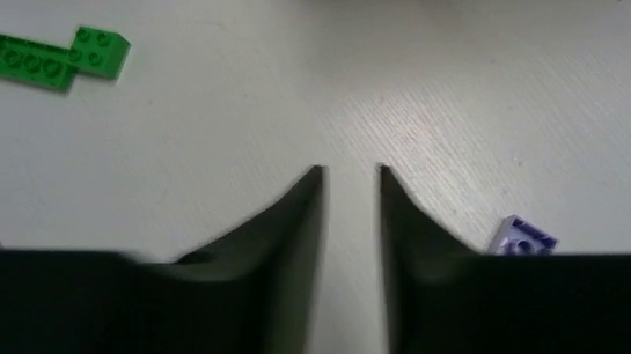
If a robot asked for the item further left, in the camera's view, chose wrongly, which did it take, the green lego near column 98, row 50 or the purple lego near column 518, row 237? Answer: the purple lego
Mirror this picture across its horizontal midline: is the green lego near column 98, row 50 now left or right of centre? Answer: left
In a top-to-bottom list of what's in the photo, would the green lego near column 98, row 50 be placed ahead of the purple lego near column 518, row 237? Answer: yes
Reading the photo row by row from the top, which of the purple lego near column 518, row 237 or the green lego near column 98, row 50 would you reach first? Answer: the green lego
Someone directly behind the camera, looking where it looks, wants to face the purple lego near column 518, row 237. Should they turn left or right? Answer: right
